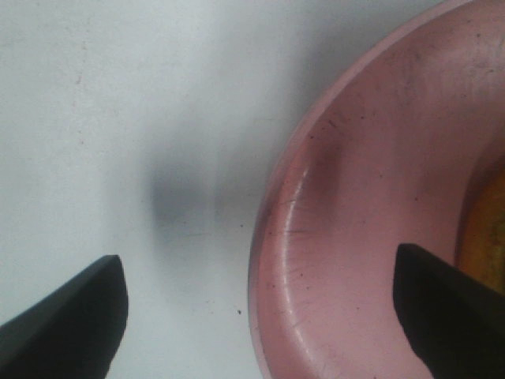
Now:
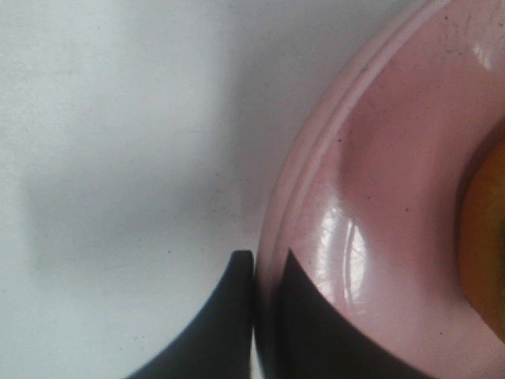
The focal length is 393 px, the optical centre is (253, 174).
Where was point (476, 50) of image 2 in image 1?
out of view
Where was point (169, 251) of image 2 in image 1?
[240, 224]
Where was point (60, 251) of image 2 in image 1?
[152, 216]
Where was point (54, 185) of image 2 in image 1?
[152, 158]
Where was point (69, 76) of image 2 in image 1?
[171, 68]
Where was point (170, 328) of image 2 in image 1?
[236, 296]
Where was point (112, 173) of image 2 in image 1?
[198, 151]
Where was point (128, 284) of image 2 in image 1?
[204, 251]
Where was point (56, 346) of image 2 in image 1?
[141, 299]
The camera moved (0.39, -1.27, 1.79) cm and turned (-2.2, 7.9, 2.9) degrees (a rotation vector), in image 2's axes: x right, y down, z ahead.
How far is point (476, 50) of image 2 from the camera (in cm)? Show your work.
Match in image 1: out of view, so can't triangulate
Estimated depth ≈ 11.9 cm
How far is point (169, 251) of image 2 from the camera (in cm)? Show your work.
Match in image 1: (240, 224)
Lens distortion: small
Without the rotation = (240, 224) rotated by (2.2, -7.9, -2.9) degrees = (188, 211)
Disparity in y = 211 − 251 = -40 px
Pixels from centre = 211 − 174 = 37 px
Depth = (focal length × move down − pixels from centre × move ahead) ÷ disparity = (393 × (-1.27) − 37 × 1.79) ÷ (-40) = (-499.11 − 66.23) ÷ (-40) = -565.34 ÷ (-40) = 14.1 cm
